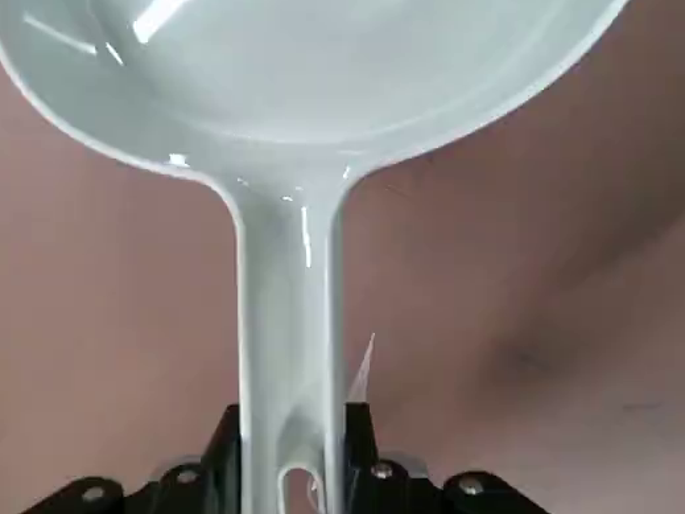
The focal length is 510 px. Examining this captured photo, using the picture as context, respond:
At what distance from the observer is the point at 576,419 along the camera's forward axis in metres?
0.31

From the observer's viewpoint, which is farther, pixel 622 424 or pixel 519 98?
pixel 622 424

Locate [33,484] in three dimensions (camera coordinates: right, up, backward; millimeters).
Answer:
(-235, -173, -383)

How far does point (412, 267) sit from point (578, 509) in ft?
0.61

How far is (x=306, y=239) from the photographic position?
0.502ft

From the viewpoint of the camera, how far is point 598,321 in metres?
0.30

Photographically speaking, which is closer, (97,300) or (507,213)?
(507,213)

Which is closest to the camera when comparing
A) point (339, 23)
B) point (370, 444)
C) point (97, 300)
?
point (370, 444)

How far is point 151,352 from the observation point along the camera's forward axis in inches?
13.57

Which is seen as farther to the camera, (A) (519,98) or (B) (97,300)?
(B) (97,300)

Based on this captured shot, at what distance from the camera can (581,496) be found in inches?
12.69

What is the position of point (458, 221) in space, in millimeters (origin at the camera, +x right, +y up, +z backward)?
(67, 21, -297)

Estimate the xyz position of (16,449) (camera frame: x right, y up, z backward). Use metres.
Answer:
(-0.246, -0.145, -0.379)

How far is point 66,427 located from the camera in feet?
1.21

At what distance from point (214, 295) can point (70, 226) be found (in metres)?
0.11

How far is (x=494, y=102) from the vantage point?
0.523 feet

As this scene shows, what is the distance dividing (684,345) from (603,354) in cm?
4.3

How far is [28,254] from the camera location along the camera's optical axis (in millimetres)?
343

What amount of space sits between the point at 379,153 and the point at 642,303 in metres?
0.21

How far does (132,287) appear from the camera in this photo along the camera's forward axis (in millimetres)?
336

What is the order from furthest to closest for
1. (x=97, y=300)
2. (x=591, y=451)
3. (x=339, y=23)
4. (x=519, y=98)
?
(x=97, y=300) > (x=591, y=451) > (x=339, y=23) > (x=519, y=98)

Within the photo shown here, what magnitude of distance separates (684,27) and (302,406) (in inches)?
10.66

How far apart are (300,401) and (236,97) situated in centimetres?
12.2
